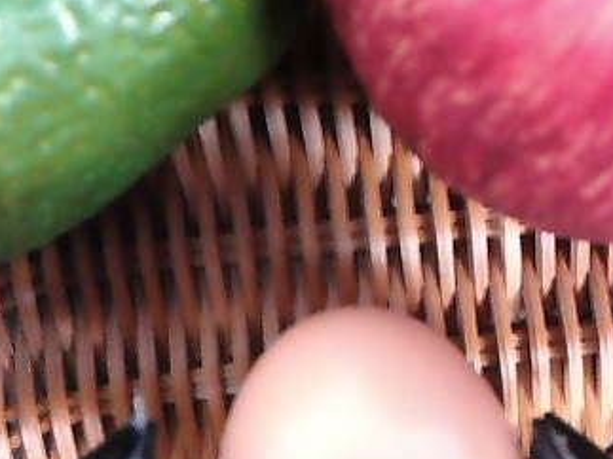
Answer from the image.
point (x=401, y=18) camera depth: 7.3 centimetres
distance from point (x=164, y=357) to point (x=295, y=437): 4.2 centimetres
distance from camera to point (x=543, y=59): 6.6 centimetres
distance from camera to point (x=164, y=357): 14.4 centimetres
